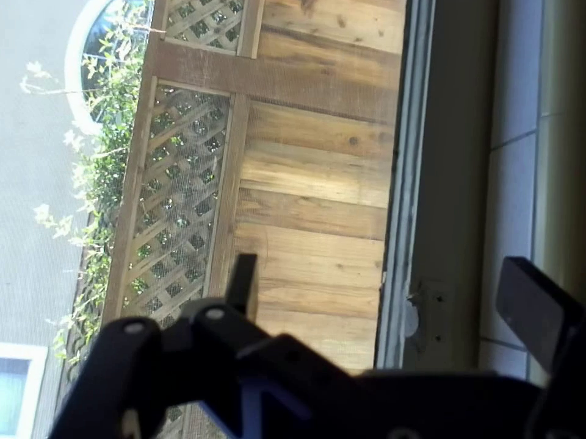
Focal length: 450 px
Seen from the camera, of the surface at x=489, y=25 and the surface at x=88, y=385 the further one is the surface at x=489, y=25.
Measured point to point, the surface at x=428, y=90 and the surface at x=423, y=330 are 13.3 cm apart.
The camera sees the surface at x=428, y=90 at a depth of 25.3 cm.
